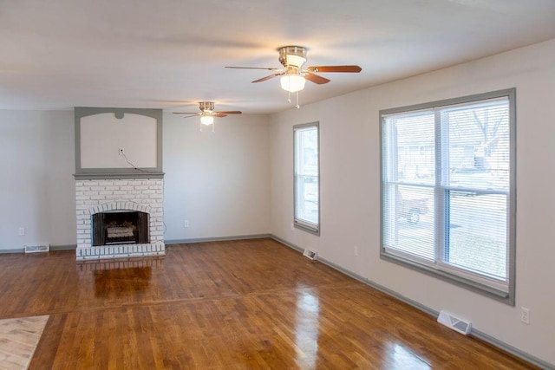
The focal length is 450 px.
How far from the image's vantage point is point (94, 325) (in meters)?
4.25

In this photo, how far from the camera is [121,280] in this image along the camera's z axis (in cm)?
587

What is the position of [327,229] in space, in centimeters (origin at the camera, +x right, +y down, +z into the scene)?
(73, 65, 663)

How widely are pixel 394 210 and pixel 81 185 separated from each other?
4939 mm

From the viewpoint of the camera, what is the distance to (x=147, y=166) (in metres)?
7.62

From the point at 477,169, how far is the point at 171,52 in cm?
277

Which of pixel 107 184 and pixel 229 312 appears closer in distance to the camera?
pixel 229 312

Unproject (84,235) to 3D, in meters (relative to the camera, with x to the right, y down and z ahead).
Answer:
(-3.07, 0.80, 7.20)

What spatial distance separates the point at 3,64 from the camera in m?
3.93

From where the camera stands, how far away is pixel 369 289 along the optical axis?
211 inches

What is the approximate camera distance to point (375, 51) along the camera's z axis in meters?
3.57

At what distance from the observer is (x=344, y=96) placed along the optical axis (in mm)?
6027

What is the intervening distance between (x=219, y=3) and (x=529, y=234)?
2806 mm

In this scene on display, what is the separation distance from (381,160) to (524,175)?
191 centimetres

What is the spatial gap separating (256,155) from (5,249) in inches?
183

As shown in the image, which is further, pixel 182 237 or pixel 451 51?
pixel 182 237

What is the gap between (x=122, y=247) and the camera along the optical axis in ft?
24.1

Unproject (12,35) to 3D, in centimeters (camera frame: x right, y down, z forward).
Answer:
(-178, -100, 305)

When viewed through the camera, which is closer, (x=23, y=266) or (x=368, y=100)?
(x=368, y=100)

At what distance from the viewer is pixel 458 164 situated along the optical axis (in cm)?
419

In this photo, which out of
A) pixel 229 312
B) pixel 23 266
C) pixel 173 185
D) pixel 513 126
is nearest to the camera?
pixel 513 126

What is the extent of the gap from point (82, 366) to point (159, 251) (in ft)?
13.6

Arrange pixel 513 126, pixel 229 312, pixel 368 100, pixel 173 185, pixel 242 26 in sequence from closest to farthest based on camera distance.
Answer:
pixel 242 26, pixel 513 126, pixel 229 312, pixel 368 100, pixel 173 185
